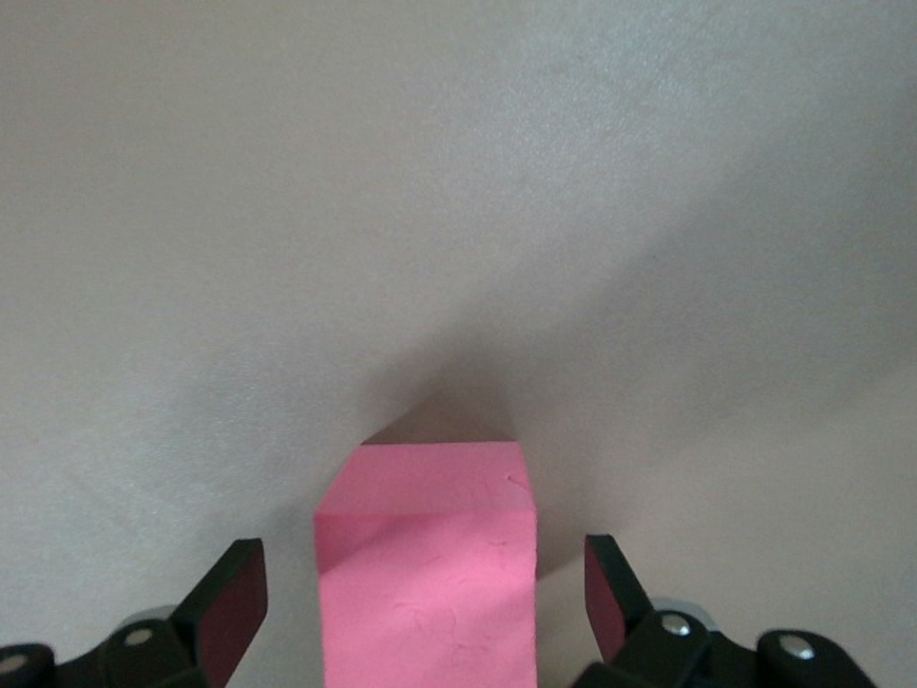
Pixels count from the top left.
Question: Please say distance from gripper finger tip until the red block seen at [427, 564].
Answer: 1.7 centimeters

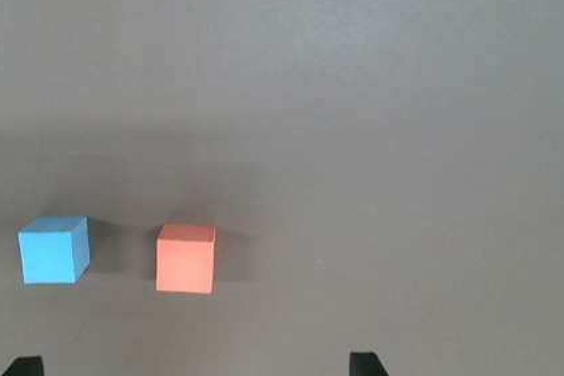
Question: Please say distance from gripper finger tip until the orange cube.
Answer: 40.6 centimeters

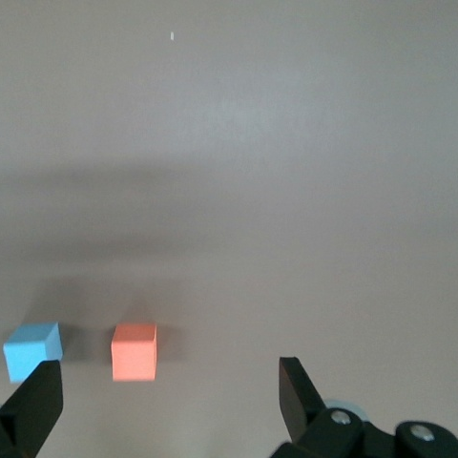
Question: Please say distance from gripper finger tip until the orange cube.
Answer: 39.4 centimeters

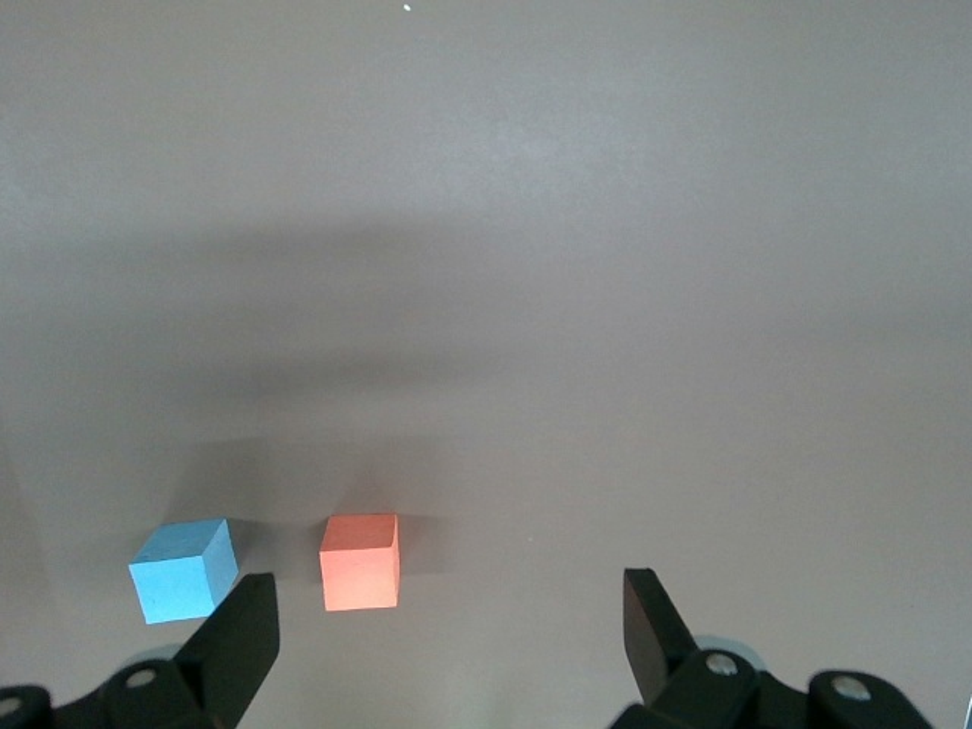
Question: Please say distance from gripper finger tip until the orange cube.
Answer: 36.2 centimeters

